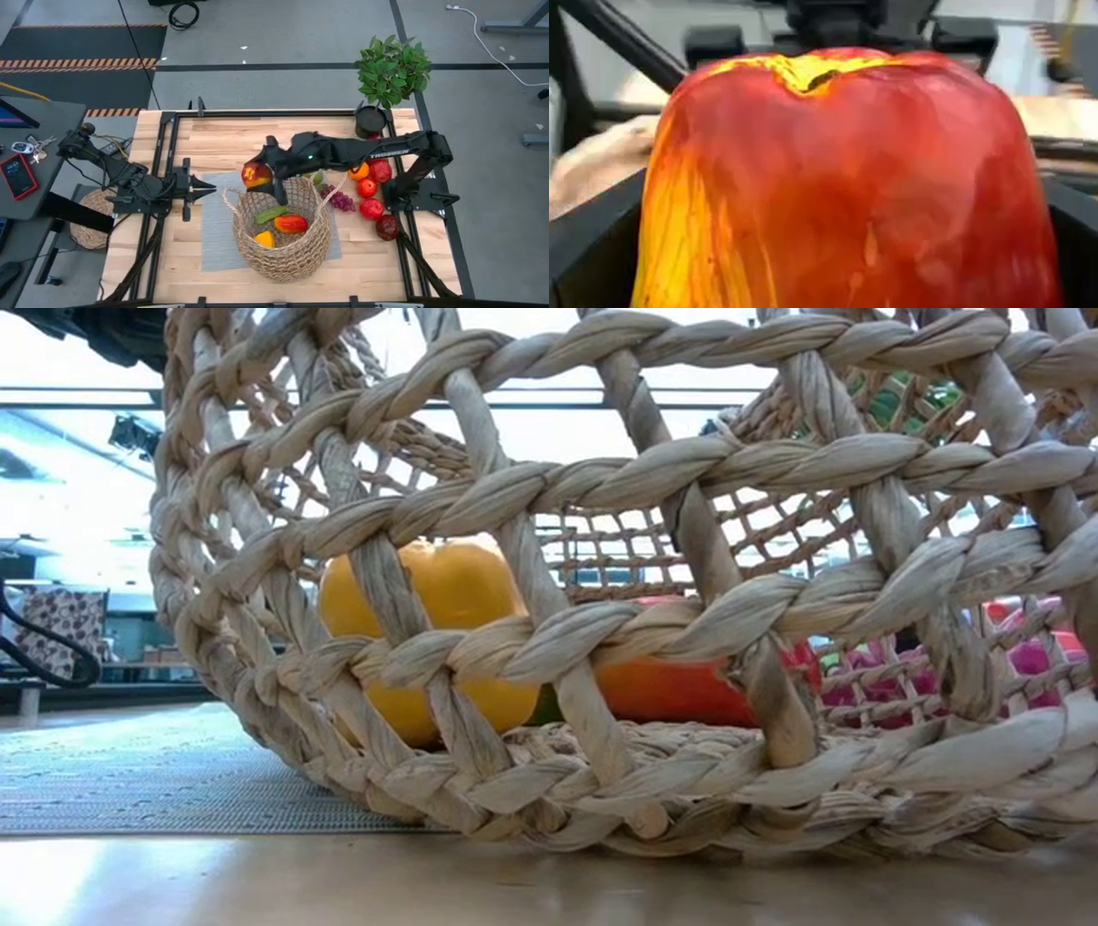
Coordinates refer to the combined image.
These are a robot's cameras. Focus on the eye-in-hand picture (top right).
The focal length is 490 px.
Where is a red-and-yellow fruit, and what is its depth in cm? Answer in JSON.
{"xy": [837, 193], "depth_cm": 6.1}
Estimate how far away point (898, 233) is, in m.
0.060
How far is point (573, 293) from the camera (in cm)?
6.3
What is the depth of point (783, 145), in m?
0.064
